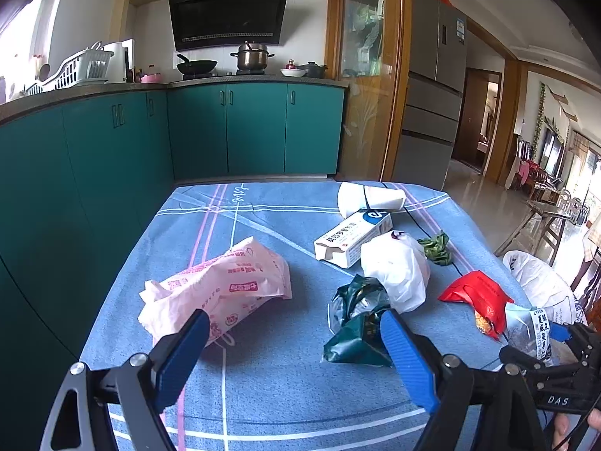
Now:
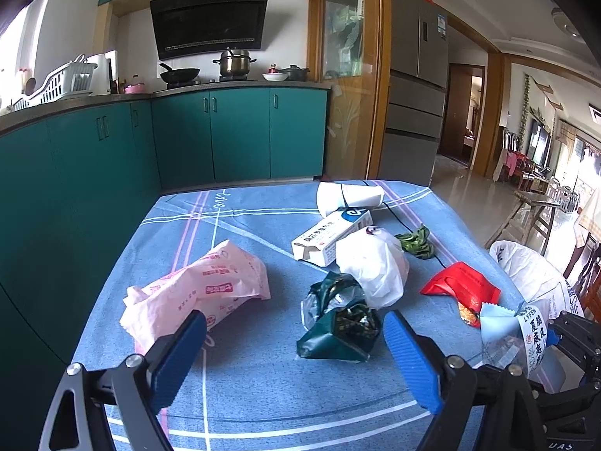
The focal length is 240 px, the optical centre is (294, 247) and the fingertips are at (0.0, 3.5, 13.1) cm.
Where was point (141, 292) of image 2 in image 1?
[160, 287]
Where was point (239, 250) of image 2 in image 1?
[263, 248]
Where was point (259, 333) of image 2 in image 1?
[280, 334]
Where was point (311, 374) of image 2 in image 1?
[333, 377]
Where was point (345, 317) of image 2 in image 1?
[372, 322]
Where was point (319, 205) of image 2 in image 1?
[340, 205]
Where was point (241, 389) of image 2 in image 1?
[262, 390]
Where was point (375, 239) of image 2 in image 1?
[401, 244]
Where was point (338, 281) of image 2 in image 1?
[366, 285]
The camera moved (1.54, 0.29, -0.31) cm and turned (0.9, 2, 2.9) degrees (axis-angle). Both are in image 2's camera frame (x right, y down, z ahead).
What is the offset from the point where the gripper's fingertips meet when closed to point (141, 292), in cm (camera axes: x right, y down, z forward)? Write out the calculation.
Match in image 1: (160, 287)
Lens distortion: too large to triangulate
Depth by eye ≈ 14.4 cm
Right of the camera ≈ -10.9 cm
Down from the camera ≈ 3.2 cm
From the fingertips = (right, down, depth) − fingertips = (-10.9, 3.2, 14.4) − (0.0, 3.5, 13.1) = (-10.9, -0.3, 1.3) cm
Would closing now pinch that exact spot? no
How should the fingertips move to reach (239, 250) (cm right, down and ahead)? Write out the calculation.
Match in image 1: (263, 248)
Lens distortion: small
Without the rotation = (263, 248) rotated by (-0.9, -2, -2.9) degrees = (255, 254)
Disparity in x = 255 − 239 = 16 px
Pixels from centre = 255 − 294 = -39 px
Depth = (focal length × move right − pixels from centre × move ahead) ÷ disparity = (240 × 1.54 − (-39) × (-0.31)) ÷ 16 = (369.6 − 12.09) ÷ 16 = 357.51 ÷ 16 = 22.3 cm
Right of the camera = (x − centre x) × depth ÷ focal length = (239 − 294) × 22.3 ÷ 240 = -5.1 cm
Down from the camera = (y − centre y) × depth ÷ focal length = (250 − 247) × 22.3 ÷ 240 = 0.3 cm
From the fingertips = (right, down, depth) − fingertips = (-5.1, 0.3, 22.3) − (0.0, 3.5, 13.1) = (-5.1, -3.2, 9.2) cm
Would closing now pinch that exact spot? no
